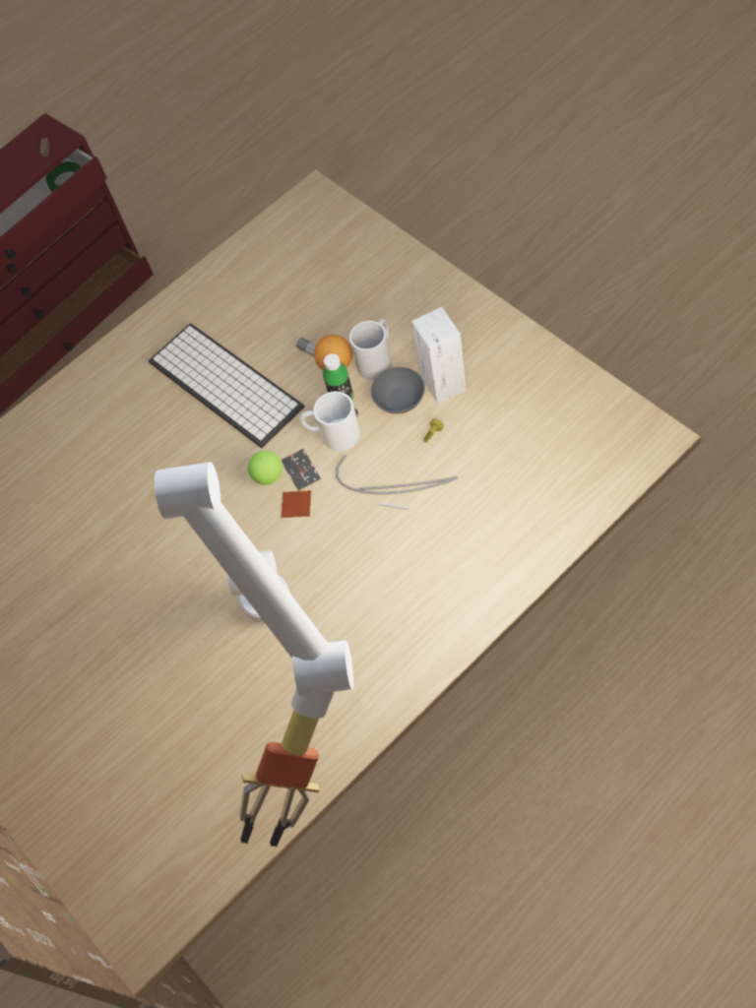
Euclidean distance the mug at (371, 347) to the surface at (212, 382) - 0.35 meters
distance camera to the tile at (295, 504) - 2.29 meters
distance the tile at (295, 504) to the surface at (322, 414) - 0.19 meters
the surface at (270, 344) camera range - 2.50 meters
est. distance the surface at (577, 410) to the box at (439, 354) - 0.31 meters
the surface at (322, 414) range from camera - 2.33 meters
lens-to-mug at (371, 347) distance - 2.43 meters
